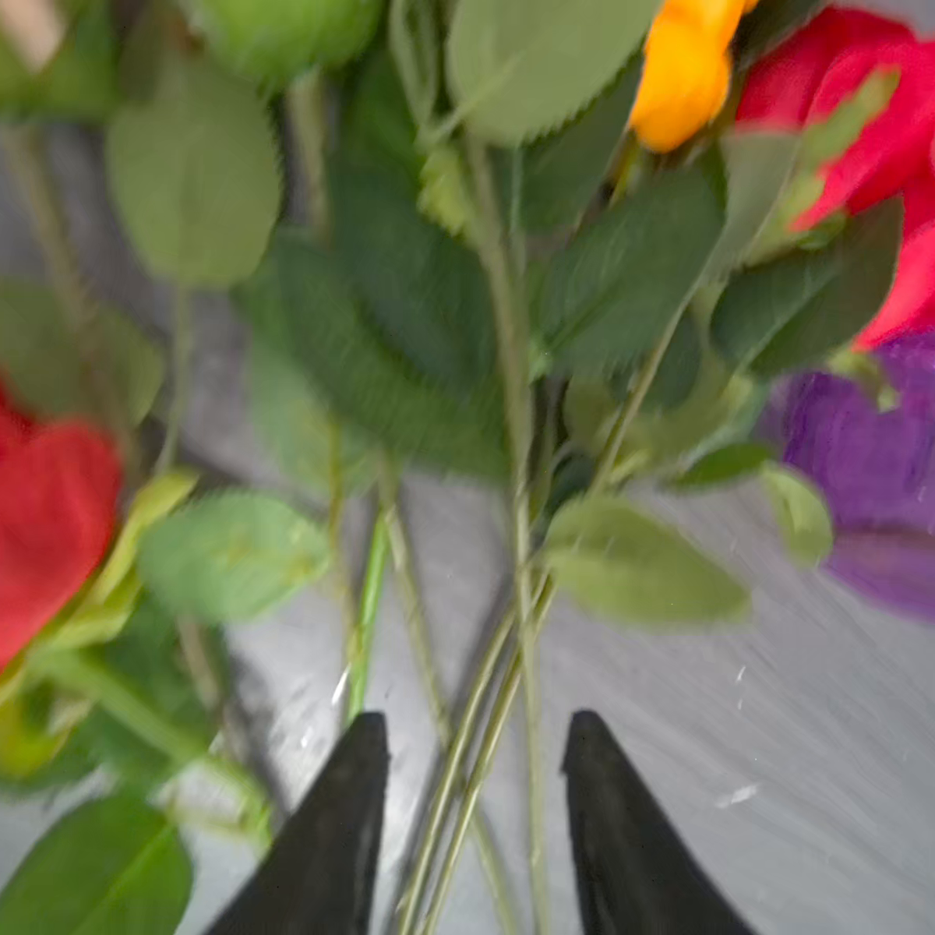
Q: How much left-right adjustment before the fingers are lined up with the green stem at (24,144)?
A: left by 3.7 in
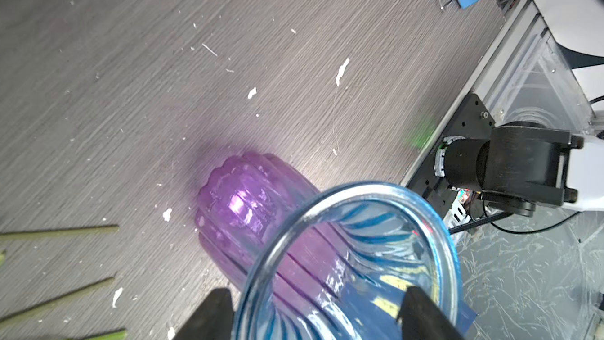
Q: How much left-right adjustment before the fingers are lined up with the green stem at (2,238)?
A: left by 9.5 in
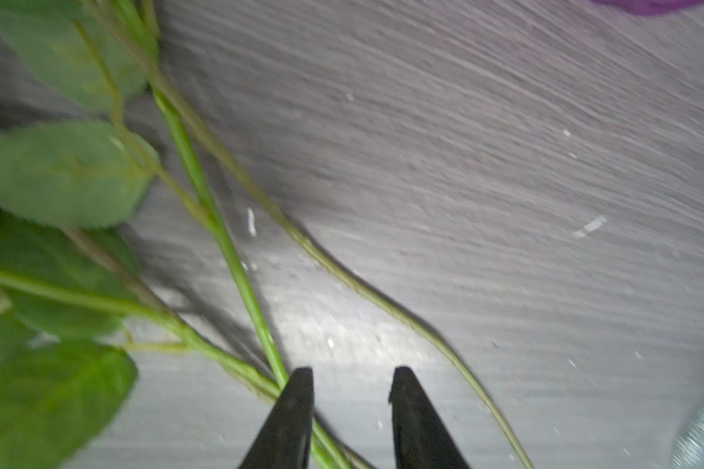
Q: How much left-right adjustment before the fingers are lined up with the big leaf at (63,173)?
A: left by 3.6 in
